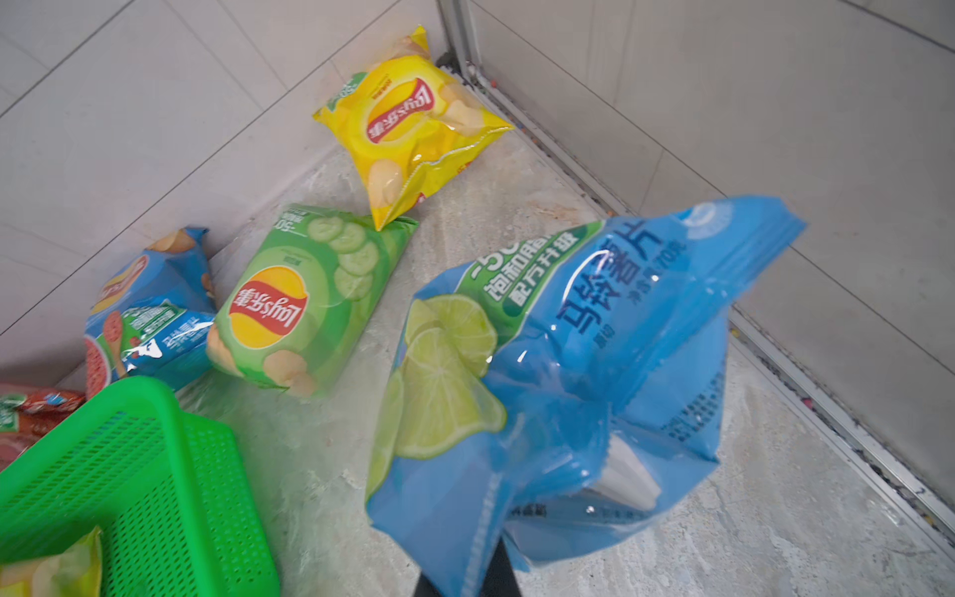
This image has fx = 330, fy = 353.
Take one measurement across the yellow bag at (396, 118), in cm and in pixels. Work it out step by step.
True size ~ 16.1 cm
Opposite edges: (359, 72), (447, 181)
Size in pixels = sqrt((447 - 359)**2 + (181 - 72)**2) = 140 px
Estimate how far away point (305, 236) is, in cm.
33.3
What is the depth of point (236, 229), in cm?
46.9
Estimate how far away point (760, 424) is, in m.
0.250
